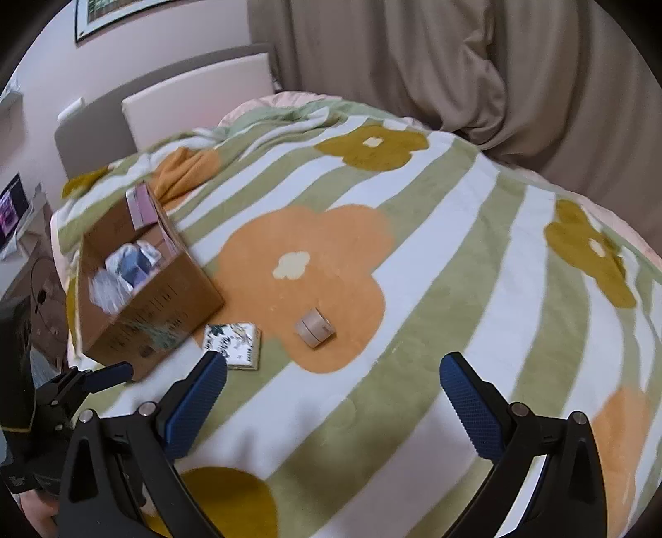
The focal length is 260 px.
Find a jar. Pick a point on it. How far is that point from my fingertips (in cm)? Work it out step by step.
Where the fingertips would meet: at (333, 353), depth ~ 12.9 cm
Jar: at (315, 326), depth ~ 24.7 cm
Ahead = object depth - fingertip depth = 24.7 - 12.9 = 11.8 cm
Right of the fingertips ~ -1.7 cm
Down from the fingertips ~ 0.7 cm
Distance = sqrt(ahead**2 + right**2 + down**2) = sqrt(11.8**2 + (-1.7)**2 + 0.7**2) = 11.9 cm
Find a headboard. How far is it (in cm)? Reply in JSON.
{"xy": [165, 106], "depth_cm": 64.3}
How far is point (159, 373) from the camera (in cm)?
24.9
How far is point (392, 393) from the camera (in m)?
0.217
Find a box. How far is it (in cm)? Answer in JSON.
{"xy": [174, 306], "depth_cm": 24.1}
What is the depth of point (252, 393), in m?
0.232
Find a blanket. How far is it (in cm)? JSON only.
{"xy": [476, 247], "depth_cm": 31.5}
